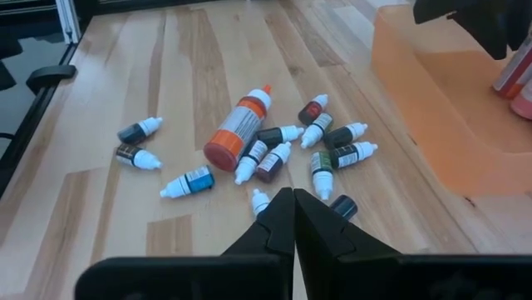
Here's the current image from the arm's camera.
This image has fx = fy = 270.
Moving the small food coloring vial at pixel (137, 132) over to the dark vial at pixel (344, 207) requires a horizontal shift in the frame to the right.
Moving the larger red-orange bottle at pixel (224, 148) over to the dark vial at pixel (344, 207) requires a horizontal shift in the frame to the right.
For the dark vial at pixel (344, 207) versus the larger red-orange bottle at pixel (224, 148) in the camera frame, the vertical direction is down.
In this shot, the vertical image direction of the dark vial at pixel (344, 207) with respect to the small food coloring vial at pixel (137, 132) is down.
